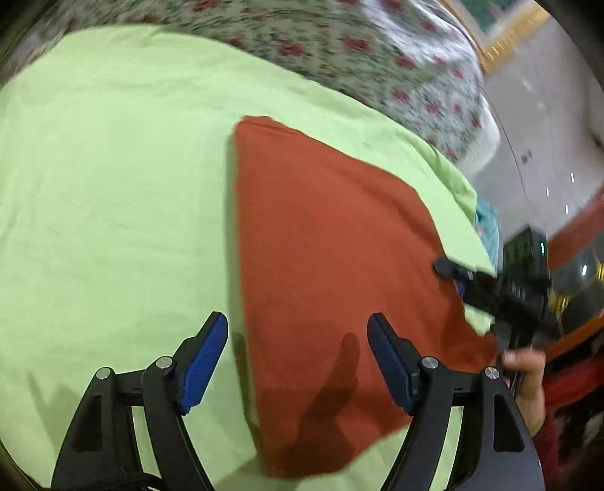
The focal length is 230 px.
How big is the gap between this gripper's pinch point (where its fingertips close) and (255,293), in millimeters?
36

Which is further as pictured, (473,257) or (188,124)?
(473,257)

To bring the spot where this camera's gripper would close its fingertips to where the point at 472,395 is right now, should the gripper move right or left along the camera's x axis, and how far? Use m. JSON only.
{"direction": "right", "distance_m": 0.063}

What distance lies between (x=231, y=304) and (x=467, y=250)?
50.7 cm

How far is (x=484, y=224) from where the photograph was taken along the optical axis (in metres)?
1.03

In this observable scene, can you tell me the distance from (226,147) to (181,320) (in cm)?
17.4

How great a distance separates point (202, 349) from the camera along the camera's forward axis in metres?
0.08

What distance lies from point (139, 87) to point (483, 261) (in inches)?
30.07

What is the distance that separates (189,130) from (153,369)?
0.749 feet

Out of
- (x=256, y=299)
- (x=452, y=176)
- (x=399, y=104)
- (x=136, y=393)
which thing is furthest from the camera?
(x=452, y=176)

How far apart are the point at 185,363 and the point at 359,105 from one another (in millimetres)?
481

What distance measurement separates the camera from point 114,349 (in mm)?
91

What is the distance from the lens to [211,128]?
218 millimetres

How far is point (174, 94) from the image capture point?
0.673 ft

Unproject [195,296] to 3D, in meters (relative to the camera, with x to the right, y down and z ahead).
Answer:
(-0.065, 0.028, 0.135)

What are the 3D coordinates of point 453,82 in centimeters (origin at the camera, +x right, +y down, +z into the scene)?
(38.6, -42.6, 36.5)

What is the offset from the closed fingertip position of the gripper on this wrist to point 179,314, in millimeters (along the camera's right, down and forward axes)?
(-72, 2, -6)

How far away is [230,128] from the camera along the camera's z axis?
234 mm

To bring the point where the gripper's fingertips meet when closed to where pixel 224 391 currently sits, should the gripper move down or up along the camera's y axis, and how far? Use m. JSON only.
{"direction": "down", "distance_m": 0.047}

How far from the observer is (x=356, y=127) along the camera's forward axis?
1.226 feet

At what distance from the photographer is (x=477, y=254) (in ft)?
1.46

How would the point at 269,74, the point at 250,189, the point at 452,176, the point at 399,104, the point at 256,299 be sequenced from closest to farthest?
the point at 256,299 < the point at 250,189 < the point at 269,74 < the point at 399,104 < the point at 452,176

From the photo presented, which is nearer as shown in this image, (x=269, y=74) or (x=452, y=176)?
(x=269, y=74)

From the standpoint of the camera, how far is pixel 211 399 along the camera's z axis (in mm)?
108

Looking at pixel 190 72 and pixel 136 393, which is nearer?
pixel 136 393

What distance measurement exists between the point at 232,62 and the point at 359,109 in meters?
0.25

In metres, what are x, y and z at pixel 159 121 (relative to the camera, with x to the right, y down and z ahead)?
(-0.145, -0.136, 0.182)
